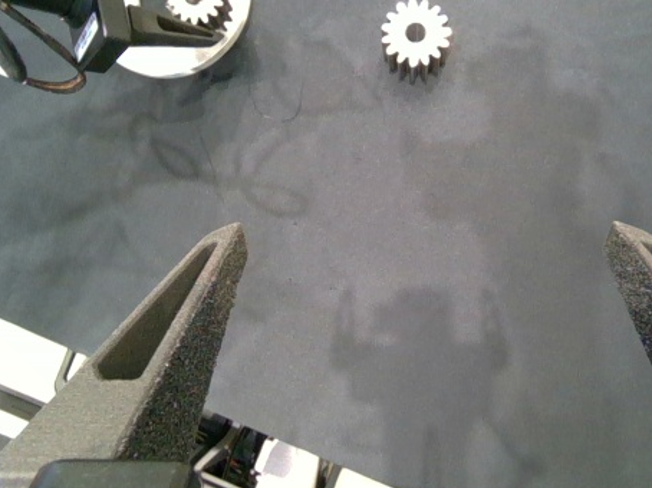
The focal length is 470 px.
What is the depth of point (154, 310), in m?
0.093
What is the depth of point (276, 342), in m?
0.362
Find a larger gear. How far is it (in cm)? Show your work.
Location: (415, 30)
Endpoints: (382, 41), (450, 41)
Apparent size = 450 - 382 = 68 px
Actual size: about 4.8 cm
Distance = focal length * actual size / apparent size = 470 * 4.8 / 68 = 33.2 cm
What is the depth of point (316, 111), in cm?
36.7
